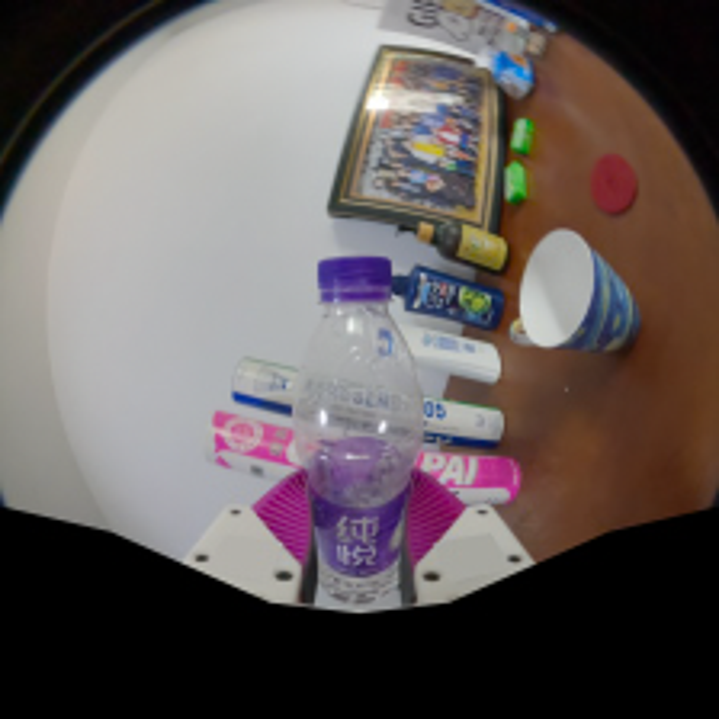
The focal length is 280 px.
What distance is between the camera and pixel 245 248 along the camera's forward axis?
573mm

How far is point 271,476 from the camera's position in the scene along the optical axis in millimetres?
269

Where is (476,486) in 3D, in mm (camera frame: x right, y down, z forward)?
(134, 149, 282)

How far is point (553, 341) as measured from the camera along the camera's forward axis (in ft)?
0.54

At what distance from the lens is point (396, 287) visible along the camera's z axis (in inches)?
17.14

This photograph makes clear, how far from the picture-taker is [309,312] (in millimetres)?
611

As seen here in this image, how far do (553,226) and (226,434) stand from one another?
498 millimetres

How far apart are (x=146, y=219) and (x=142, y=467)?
848 mm

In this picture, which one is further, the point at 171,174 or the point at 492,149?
the point at 171,174

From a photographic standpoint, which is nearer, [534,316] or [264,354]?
[534,316]

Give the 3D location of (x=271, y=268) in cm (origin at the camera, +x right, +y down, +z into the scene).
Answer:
(-20.2, -20.2, 58.5)

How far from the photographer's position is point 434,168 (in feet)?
1.52

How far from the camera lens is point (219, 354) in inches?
24.96

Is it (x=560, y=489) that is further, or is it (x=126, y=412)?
(x=126, y=412)

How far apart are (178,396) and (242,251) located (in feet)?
1.43

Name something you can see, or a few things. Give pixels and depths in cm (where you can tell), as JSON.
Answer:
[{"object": "blue-and-white paper cup", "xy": [576, 293], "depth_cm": 14.2}, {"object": "red disc", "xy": [617, 181]}, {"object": "pink-and-white pack", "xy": [258, 425], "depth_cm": 28.7}, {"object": "clear plastic water bottle", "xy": [357, 402]}, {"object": "white table", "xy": [162, 290], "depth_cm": 59.0}]

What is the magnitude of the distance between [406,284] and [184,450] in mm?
789

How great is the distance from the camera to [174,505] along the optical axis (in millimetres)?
777
